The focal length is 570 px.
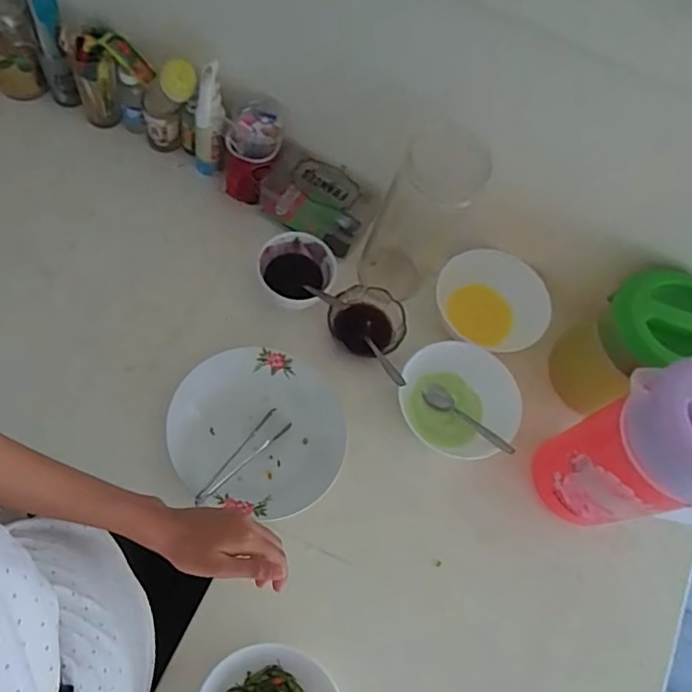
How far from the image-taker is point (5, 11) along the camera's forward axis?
0.711 metres

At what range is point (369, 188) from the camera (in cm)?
77.3

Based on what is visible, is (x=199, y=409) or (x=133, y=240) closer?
(x=199, y=409)

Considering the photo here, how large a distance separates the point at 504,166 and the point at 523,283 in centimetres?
13.9

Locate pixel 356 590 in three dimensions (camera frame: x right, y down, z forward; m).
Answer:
(0.010, 0.278, 0.619)

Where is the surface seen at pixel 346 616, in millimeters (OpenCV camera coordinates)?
(0, 305, 606)

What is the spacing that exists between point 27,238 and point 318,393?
0.437m

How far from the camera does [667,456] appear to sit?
550mm

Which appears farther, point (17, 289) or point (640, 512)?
point (17, 289)

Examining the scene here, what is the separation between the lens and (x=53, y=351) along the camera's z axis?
644 mm

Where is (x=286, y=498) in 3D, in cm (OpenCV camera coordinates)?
(-7.0, 17.5, 62.6)

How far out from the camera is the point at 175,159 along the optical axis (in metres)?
0.819

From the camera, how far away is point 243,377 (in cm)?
67.2

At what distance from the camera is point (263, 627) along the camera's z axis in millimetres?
583

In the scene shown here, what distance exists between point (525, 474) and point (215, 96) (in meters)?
0.581

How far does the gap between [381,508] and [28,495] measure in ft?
1.292

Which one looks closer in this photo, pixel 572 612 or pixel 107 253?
pixel 572 612

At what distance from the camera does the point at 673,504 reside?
0.569 m

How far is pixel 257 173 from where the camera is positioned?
0.757 metres

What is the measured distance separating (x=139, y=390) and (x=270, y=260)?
234mm

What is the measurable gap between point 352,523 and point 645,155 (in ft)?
1.638
